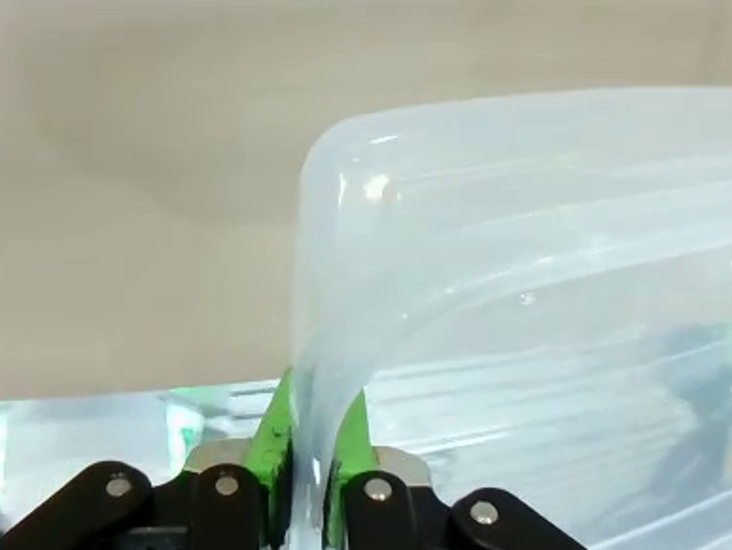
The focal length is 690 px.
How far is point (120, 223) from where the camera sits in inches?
12.07

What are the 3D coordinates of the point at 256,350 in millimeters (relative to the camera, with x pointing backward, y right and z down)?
(-373, -60, 42)

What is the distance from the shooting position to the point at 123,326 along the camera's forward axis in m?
0.34

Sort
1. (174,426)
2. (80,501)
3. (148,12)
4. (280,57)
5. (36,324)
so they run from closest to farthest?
(80,501) < (148,12) < (280,57) < (36,324) < (174,426)

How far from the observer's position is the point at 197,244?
326 millimetres

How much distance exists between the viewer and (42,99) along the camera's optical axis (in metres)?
0.26

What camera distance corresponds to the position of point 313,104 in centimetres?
30.5

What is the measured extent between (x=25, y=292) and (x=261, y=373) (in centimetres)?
13.9

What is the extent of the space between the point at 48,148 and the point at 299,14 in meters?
0.13

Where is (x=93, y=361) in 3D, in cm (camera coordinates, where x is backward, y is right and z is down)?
(-34.5, -14.4, 4.8)

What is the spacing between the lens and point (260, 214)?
32.7 centimetres

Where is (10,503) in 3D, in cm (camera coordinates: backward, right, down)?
(-41.6, -24.3, 16.4)

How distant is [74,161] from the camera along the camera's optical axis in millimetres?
283

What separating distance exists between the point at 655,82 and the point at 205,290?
274mm

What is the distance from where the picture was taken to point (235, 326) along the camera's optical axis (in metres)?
0.36

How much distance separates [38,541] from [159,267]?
24.4 cm

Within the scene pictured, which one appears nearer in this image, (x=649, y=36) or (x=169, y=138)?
(x=169, y=138)

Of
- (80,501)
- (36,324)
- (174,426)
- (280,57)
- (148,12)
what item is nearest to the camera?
(80,501)

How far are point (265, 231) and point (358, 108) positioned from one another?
2.97 inches

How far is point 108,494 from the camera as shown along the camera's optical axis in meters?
0.10

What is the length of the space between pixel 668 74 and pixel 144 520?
0.36 m

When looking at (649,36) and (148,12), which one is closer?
(148,12)

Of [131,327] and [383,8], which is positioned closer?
[383,8]
